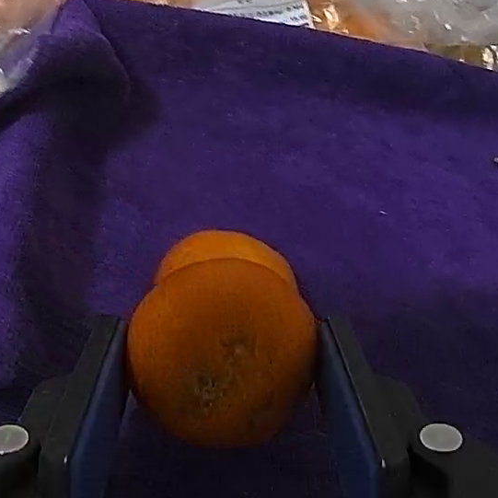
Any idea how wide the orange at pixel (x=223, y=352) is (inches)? About 1.4 inches
